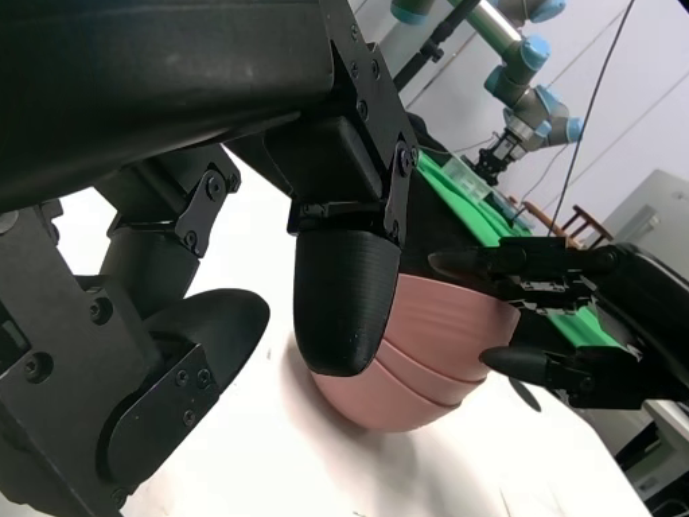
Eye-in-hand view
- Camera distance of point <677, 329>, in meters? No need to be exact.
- 0.26 meters
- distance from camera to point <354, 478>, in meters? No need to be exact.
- 0.31 meters
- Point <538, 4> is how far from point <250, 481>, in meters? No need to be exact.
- 1.71 meters
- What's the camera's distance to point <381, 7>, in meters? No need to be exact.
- 1.89 meters
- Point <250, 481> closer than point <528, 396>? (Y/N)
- Y
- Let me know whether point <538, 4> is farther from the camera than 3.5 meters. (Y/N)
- N
